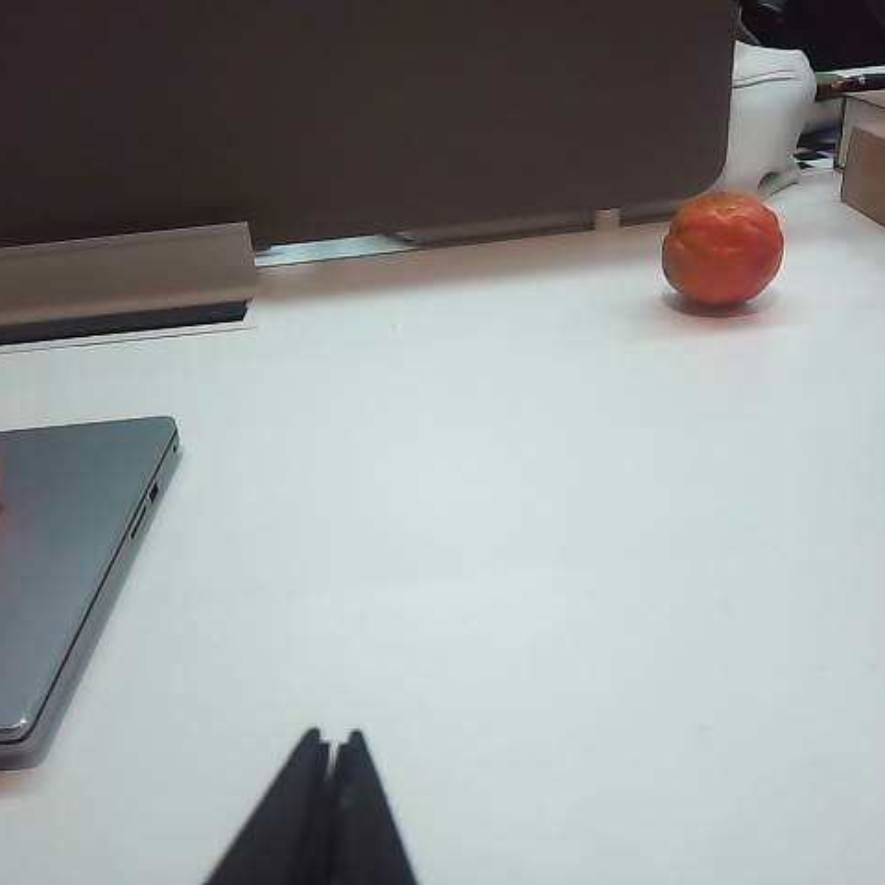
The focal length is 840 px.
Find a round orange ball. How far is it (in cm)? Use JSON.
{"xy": [725, 244], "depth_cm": 54.9}
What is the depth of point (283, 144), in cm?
71.0
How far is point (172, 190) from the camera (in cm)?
72.8
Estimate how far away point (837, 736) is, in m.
0.271
